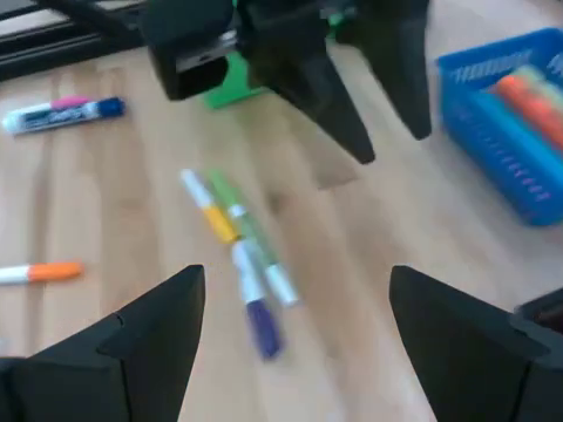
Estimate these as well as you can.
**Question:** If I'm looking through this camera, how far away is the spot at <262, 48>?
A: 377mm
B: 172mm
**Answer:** B

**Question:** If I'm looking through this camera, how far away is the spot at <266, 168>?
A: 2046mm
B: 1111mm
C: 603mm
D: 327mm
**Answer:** D

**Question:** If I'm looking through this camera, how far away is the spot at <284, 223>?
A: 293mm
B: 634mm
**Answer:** A

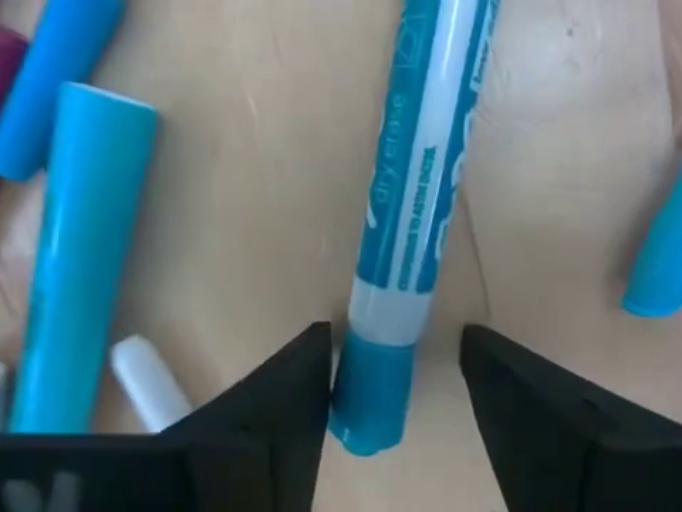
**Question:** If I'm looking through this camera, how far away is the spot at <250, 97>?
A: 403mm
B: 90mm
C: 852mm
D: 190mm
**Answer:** B

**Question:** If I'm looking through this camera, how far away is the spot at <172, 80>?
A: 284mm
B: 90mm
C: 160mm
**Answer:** B

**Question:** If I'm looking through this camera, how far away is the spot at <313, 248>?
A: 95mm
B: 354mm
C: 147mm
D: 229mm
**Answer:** A

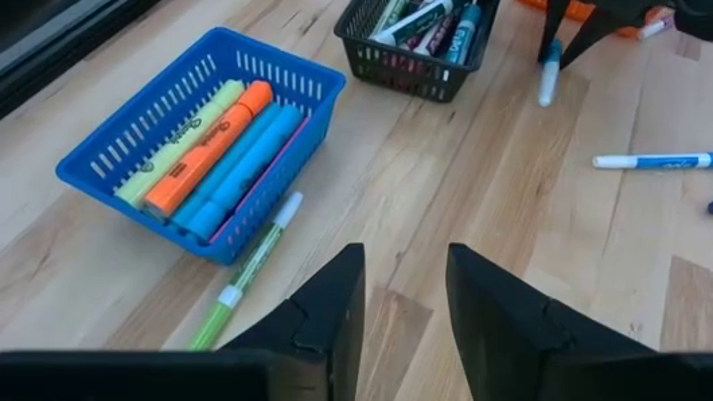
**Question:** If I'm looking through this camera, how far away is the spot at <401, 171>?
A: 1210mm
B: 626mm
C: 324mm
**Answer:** C

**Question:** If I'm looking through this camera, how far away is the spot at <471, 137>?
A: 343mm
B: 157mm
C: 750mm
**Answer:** A

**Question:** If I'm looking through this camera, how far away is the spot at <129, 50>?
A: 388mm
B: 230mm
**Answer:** A

